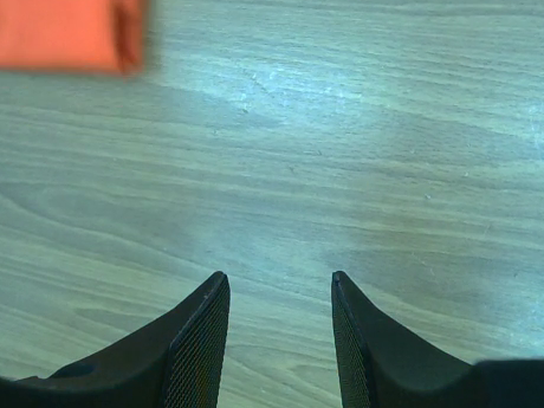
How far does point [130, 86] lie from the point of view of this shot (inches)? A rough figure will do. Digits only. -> 10
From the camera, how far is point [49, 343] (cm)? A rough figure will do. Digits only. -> 31
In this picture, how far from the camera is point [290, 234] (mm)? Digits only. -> 242
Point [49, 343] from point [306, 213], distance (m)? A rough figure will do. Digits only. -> 0.20
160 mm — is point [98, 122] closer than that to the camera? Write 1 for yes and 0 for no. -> 0
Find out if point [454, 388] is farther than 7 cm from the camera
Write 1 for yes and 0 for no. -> 0
